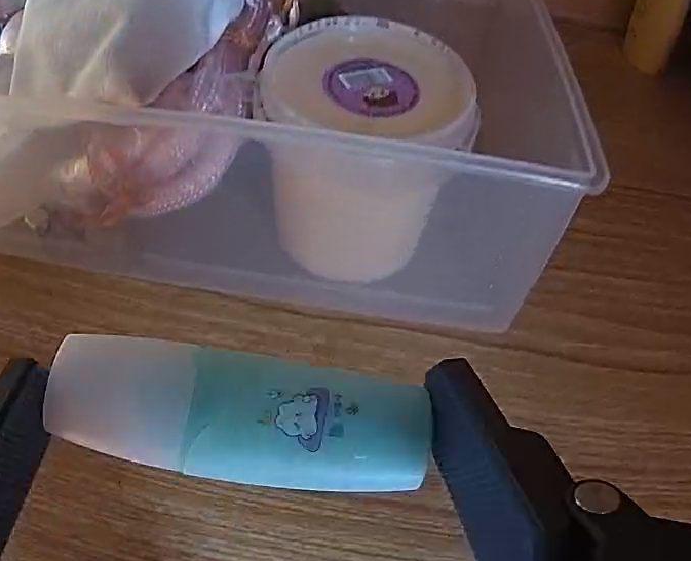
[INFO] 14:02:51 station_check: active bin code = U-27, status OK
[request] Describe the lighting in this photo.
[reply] The lighting is fairly dim and soft, but the main objects are still easy to make out.
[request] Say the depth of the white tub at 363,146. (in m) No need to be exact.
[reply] 0.15
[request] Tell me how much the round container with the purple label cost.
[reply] Can't tell its price from the photo.
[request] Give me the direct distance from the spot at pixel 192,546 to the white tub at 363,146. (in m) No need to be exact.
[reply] 0.11
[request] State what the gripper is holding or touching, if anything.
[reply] The gripper is holding a teal bottle-shaped item with a pale cap end and a small cartoon print between its jaws.
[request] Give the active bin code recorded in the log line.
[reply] The active bin code is U-27.
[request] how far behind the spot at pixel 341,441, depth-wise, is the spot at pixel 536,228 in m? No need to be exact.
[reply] 0.06
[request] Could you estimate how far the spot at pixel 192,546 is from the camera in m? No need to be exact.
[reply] 0.15
